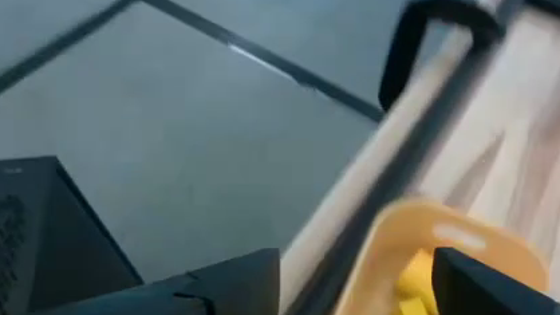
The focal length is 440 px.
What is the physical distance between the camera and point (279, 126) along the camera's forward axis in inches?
56.95

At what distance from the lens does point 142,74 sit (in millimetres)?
1591

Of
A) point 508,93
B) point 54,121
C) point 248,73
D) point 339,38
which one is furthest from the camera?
point 339,38

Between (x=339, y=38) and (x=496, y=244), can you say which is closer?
(x=496, y=244)

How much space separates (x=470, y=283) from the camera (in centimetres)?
7.9

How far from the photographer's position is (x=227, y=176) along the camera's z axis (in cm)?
132.6

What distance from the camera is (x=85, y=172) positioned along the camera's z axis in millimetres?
1333

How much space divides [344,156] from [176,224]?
21.70 inches

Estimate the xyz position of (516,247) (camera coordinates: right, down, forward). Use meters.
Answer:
(0.141, 0.053, 0.244)

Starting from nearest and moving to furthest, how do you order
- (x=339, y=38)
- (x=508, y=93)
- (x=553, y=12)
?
(x=508, y=93)
(x=553, y=12)
(x=339, y=38)

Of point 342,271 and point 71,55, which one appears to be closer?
point 342,271

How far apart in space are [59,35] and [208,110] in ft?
2.257

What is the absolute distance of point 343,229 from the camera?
0.960 ft

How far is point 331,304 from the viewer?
259mm

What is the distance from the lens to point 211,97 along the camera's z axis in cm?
152.6

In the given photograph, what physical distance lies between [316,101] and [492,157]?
1.189m

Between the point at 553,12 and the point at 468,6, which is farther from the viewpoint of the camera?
the point at 553,12

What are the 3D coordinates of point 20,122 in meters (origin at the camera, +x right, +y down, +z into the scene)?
(-0.815, -0.106, 1.451)

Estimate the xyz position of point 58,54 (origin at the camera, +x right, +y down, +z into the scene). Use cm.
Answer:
(-78.8, -36.4, 165.4)

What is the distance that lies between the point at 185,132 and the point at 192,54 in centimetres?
37.4

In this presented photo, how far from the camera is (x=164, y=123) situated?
1.451 metres

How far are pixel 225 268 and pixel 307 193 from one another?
1.207 metres

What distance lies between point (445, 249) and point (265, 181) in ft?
3.998
